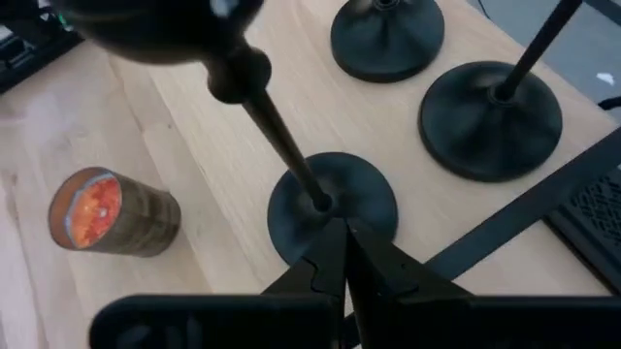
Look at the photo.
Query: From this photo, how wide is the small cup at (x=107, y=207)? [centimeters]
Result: Best guess: 7.3cm.
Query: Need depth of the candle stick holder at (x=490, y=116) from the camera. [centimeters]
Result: Estimated at 14.9cm.
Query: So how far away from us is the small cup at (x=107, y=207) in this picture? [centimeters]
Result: About 28.9cm.
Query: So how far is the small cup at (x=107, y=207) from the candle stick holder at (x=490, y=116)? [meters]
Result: Close to 0.316m.
